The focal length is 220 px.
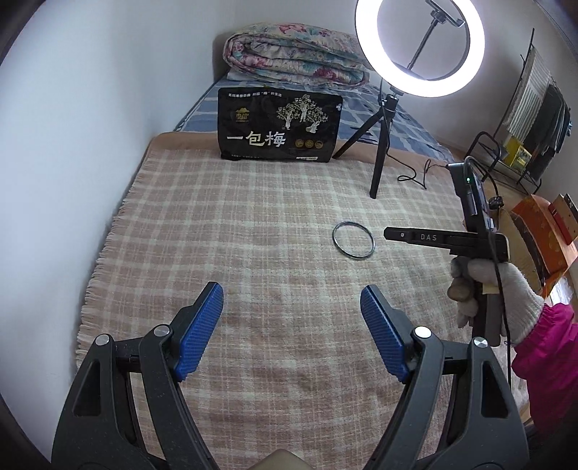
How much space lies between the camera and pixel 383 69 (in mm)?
270

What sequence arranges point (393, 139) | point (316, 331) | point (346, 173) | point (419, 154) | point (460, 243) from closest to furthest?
point (460, 243) < point (316, 331) < point (346, 173) < point (419, 154) < point (393, 139)

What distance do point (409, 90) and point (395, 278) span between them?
0.321 metres

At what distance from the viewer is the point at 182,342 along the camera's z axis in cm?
6.7

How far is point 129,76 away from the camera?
25.5 cm

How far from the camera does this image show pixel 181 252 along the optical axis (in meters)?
0.277

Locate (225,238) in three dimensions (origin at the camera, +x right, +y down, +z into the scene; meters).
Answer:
(-0.089, 0.015, 0.303)

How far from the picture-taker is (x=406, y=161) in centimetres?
53.5

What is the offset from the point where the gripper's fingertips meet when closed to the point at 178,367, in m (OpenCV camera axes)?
(-0.038, 0.013, -0.072)

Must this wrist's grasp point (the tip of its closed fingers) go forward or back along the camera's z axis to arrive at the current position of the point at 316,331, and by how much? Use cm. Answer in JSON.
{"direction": "forward", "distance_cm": 11.0}

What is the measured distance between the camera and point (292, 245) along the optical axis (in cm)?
31.4

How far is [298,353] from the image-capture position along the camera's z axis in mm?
222

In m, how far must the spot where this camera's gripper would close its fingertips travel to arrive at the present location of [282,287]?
0.147

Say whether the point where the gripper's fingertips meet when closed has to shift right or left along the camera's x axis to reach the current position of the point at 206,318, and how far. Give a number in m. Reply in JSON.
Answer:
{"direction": "left", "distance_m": 0.037}

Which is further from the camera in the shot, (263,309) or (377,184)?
(377,184)

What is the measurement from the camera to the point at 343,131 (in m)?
0.619

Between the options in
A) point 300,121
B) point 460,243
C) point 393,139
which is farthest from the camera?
point 393,139

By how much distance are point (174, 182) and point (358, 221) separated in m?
0.332

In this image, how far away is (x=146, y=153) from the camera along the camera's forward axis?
1.320 feet

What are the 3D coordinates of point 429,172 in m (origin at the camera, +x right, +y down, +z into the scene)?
(0.397, -0.158, 0.529)

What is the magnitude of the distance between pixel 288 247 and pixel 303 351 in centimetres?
14.3

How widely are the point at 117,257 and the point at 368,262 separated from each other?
37.0 centimetres

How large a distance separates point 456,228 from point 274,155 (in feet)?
1.409

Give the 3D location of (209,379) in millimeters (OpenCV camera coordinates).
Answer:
(-86, 162, 187)

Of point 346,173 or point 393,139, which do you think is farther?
point 393,139

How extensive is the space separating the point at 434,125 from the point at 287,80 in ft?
4.870
